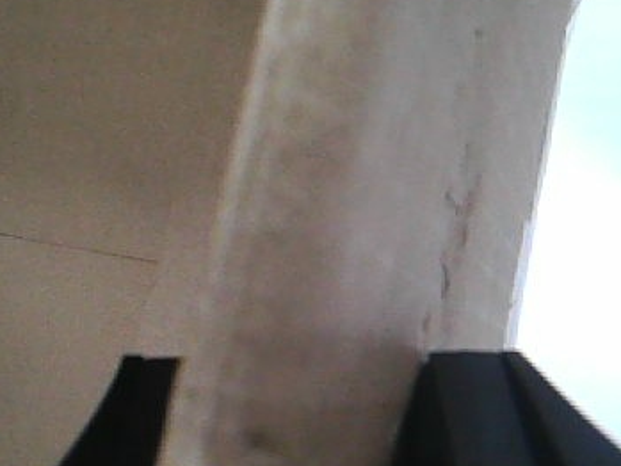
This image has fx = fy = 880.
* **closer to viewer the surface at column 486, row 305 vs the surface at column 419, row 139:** The surface at column 419, row 139
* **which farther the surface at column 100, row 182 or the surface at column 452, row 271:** The surface at column 100, row 182
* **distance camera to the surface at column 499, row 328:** 21.5 cm
